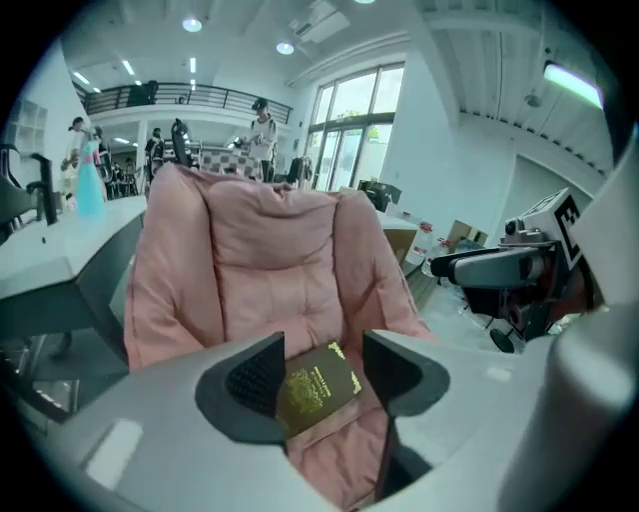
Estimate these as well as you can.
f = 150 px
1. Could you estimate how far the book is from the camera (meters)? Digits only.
0.301
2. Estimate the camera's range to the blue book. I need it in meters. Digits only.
Not in view
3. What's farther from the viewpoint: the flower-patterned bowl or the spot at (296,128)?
No flower-patterned bowl visible
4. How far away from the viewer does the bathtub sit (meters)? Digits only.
Not found
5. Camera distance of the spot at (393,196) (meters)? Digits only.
2.151
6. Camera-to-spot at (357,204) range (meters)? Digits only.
0.483
